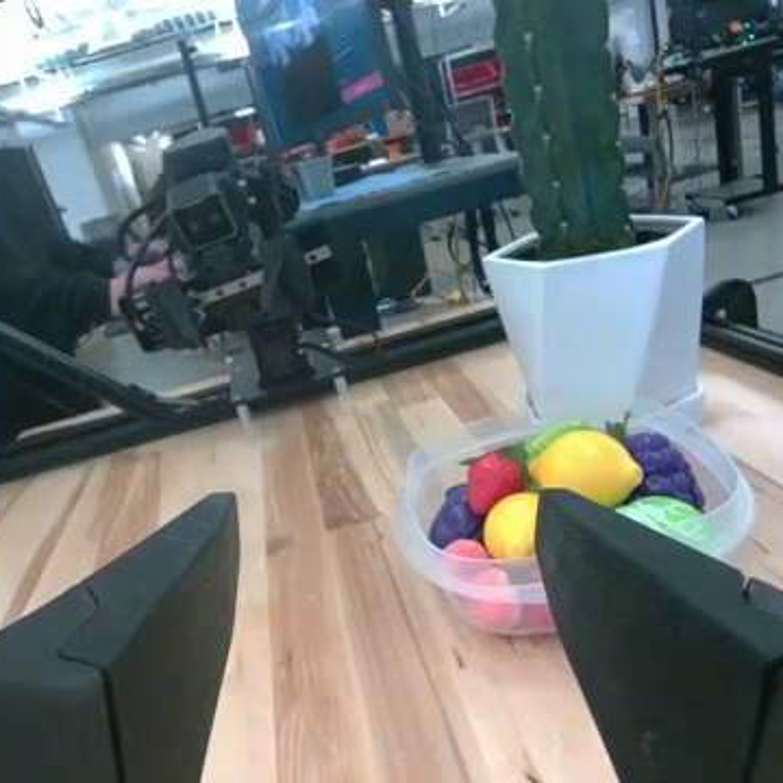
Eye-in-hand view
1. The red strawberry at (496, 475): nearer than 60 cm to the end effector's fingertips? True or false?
True
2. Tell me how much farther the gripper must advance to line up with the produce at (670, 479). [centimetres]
23.1 cm
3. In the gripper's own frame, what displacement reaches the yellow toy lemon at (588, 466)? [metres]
0.123 m to the right, then 0.102 m down, then 0.225 m forward
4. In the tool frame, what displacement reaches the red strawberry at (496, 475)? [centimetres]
8.6 cm to the right, then 12.3 cm down, then 25.6 cm forward
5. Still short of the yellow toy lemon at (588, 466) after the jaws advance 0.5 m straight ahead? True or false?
False
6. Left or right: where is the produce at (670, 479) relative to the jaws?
Right
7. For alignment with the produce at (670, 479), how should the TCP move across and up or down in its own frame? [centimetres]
16.9 cm to the right, then 11.2 cm down
